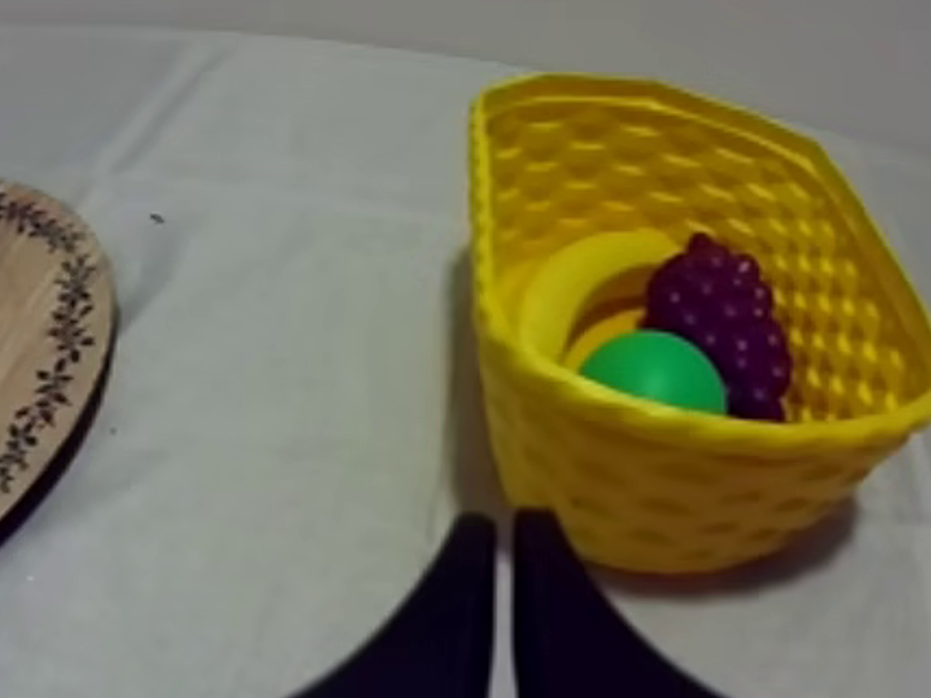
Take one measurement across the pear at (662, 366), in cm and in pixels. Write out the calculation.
Actual span ≈ 5.3 cm
Edge pixels: (594, 350), (723, 382)
Apparent span = √((723 − 594)² + (382 − 350)²) = 133 px
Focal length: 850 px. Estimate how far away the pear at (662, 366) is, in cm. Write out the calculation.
Distance from the camera = focal length × actual span ÷ apparent span = 850 × 5.3 ÷ 133 = 33.9 cm
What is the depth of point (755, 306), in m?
0.38
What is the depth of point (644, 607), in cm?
30.9
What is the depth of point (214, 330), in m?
0.37
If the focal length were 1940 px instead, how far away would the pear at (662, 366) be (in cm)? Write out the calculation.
Distance from the camera = focal length × actual span ÷ apparent span = 1940 × 5.3 ÷ 133 = 77.3 cm
